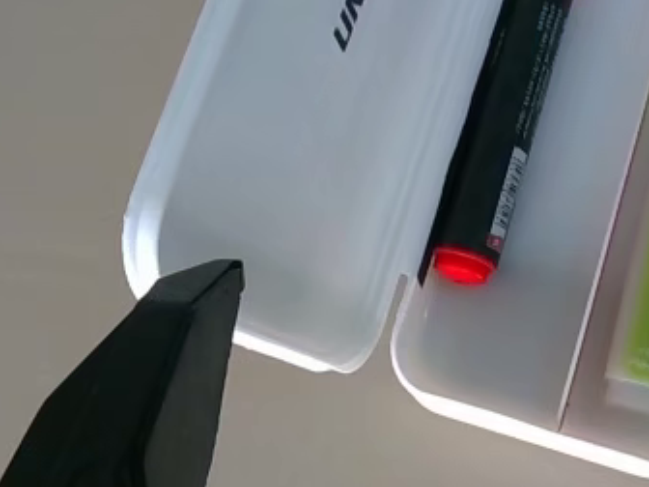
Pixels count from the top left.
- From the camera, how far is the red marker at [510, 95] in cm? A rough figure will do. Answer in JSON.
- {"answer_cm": 21}
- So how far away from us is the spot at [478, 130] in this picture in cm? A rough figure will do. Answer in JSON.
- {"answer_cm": 21}
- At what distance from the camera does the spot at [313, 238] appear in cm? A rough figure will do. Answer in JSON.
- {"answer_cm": 18}
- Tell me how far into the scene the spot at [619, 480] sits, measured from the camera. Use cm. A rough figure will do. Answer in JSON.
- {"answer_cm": 19}
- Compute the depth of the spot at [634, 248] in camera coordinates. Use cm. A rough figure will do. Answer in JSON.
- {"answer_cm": 20}
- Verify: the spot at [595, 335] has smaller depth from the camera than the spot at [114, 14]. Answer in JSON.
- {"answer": true}
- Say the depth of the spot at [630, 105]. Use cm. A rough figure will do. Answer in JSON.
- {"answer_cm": 21}
